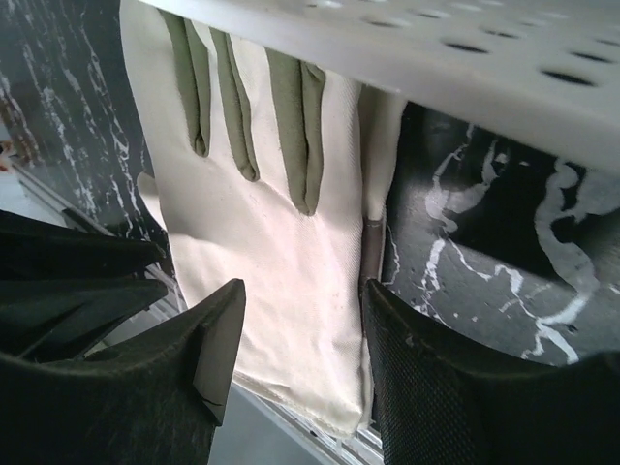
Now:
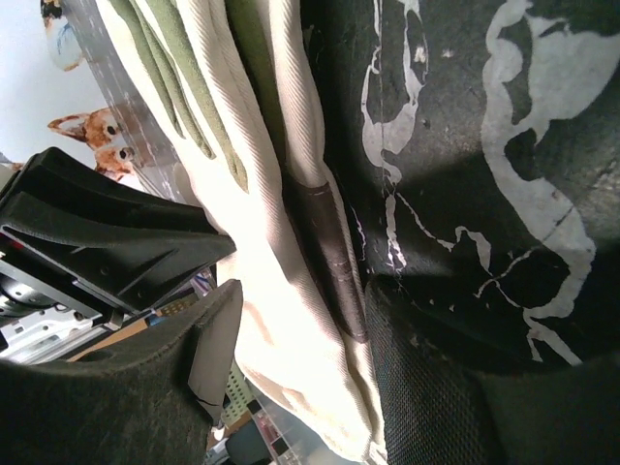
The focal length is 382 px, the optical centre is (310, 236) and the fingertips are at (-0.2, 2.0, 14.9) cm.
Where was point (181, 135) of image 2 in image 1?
[201, 152]
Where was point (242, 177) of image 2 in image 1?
[311, 202]
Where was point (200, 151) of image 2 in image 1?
[235, 172]
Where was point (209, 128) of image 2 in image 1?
[282, 158]
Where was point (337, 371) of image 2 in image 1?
[342, 363]
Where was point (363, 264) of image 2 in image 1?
[390, 287]
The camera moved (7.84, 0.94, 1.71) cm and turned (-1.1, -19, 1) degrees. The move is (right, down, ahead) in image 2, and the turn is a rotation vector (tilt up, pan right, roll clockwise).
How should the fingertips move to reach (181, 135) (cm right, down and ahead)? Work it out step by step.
Match in image 1: (201, 152)
Lens distortion: small
Corrected for the turn = (201, 152) rotated by (1.1, 19, -1) degrees = (329, 148)
Parallax in x = 329 - 181 = 148 px
Pixels from centre = 329 - 310 = 19 px
Depth = (focal length × move right - pixels from centre × move ahead) / parallax = (382 × 7.84 - 19 × 1.71) / 148 = (2994.88 - 32.49) / 148 = 2962.39 / 148 = 20.0 cm
Right of the camera = (x - centre x) × depth / focal length = (181 - 310) × 20.0 / 382 = -6.8 cm
Down from the camera = (y - centre y) × depth / focal length = (135 - 236) × 20.0 / 382 = -5.3 cm
Offset = (right, down, depth) - fingertips = (-6.8, -5.3, 20.0) - (-0.2, 2.0, 14.9) = (-6.6, -7.3, 5.1) cm
Would the fingertips close on that exact spot? no
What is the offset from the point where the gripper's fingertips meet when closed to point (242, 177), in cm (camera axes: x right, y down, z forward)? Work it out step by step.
Match in image 1: (311, 202)
Lens distortion: small
Corrected for the turn = (311, 202) rotated by (1.1, 19, -1) degrees = (442, 191)
Parallax in x = 442 - 242 = 200 px
Pixels from centre = 442 - 310 = 132 px
Depth = (focal length × move right - pixels from centre × move ahead) / parallax = (382 × 7.84 - 132 × 1.71) / 200 = (2994.88 - 225.72) / 200 = 2769.16 / 200 = 13.8 cm
Right of the camera = (x - centre x) × depth / focal length = (242 - 310) × 13.8 / 382 = -2.5 cm
Down from the camera = (y - centre y) × depth / focal length = (177 - 236) × 13.8 / 382 = -2.1 cm
Offset = (right, down, depth) - fingertips = (-2.5, -2.1, 13.8) - (-0.2, 2.0, 14.9) = (-2.3, -4.1, -1.1) cm
Would the fingertips close on that exact spot? no
